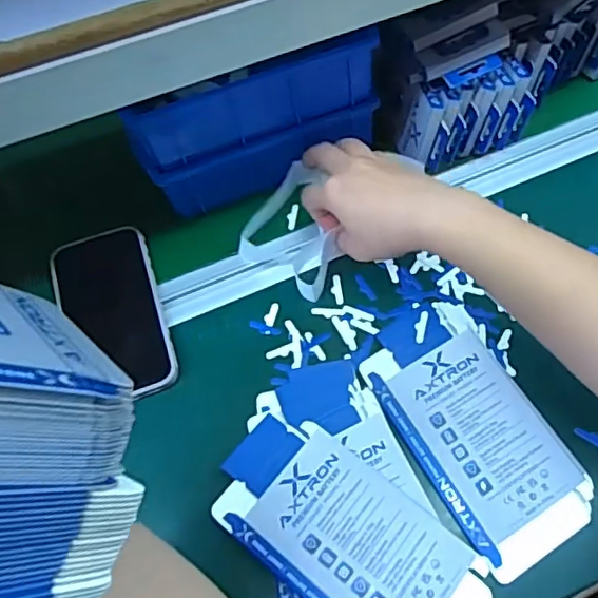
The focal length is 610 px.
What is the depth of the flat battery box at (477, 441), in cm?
43.5
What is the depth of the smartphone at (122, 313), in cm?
47.3
